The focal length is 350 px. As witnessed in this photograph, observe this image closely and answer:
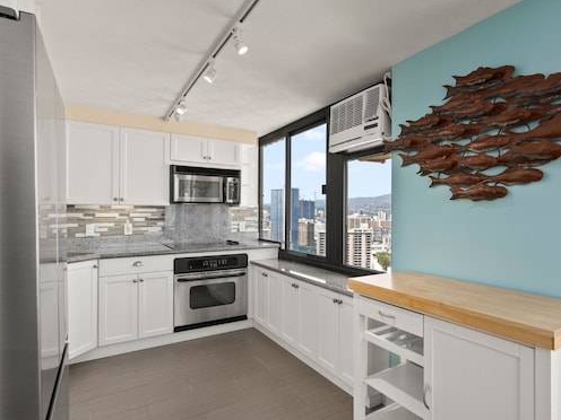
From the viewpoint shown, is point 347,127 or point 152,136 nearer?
point 347,127

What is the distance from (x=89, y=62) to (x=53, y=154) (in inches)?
74.7

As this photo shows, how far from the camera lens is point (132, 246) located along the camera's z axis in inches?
164

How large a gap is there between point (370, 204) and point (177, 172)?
2.28 metres

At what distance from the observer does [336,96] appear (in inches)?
125

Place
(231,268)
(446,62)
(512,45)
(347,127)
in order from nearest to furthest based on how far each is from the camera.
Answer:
(512,45), (446,62), (347,127), (231,268)

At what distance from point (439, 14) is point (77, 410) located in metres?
3.48

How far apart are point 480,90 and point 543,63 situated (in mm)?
319

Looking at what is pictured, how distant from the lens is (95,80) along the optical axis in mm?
3024

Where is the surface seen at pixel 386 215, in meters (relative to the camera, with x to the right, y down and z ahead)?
(0.88, 0.04, 2.79)

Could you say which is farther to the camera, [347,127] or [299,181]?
[299,181]

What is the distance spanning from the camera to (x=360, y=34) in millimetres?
2109

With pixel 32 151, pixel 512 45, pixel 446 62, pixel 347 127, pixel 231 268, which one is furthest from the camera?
pixel 231 268

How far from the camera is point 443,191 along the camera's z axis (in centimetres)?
217

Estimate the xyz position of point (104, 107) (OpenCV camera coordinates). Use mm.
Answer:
(-1819, -1065, 3780)

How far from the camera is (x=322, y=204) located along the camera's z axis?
3.61 metres

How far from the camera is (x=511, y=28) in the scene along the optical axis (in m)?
1.80

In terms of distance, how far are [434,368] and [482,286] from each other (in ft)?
1.91

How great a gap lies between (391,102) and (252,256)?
7.96 ft

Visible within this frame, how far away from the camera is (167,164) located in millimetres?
4098

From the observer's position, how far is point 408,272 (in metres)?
2.35

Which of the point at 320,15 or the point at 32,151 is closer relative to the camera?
the point at 32,151

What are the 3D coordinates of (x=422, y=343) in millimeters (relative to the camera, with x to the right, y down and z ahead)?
(827, 779, 1950)
